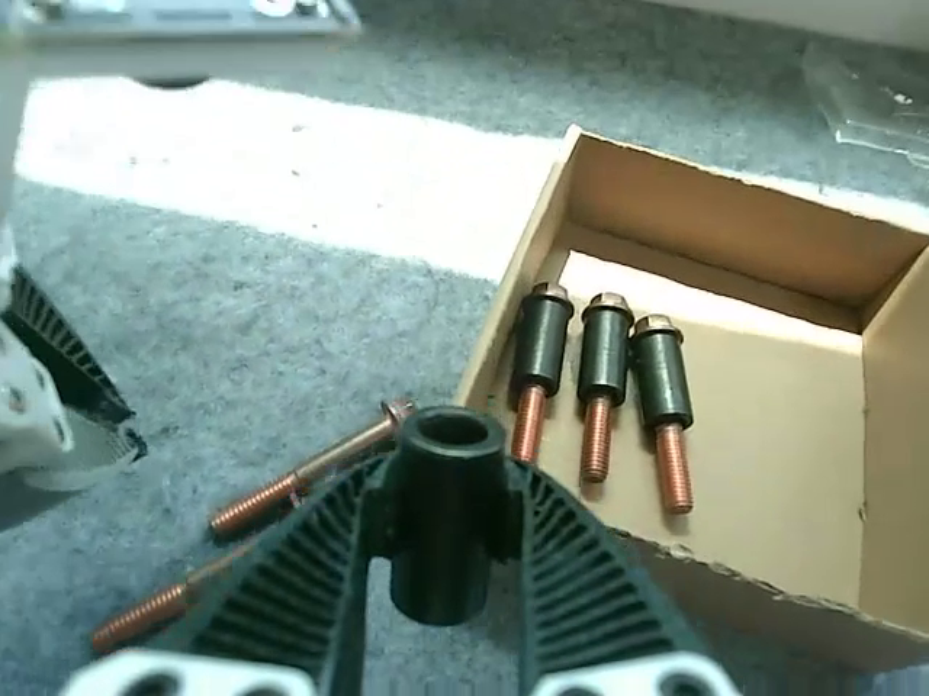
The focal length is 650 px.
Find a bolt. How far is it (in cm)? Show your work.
Location: (665, 406)
Opposite edges: (653, 314), (678, 513)
Size in pixels = √((678 − 653)² + (513 − 314)²) = 201 px
Real size ≈ 7.5 cm
Distance from the camera = focal length × real size ÷ size in pixels = 650 × 7.5 ÷ 201 = 24.3 cm
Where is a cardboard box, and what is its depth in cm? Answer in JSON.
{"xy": [794, 296], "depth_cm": 28.8}
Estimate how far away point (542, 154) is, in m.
0.33
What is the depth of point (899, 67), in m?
0.40
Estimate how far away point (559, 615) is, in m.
0.09
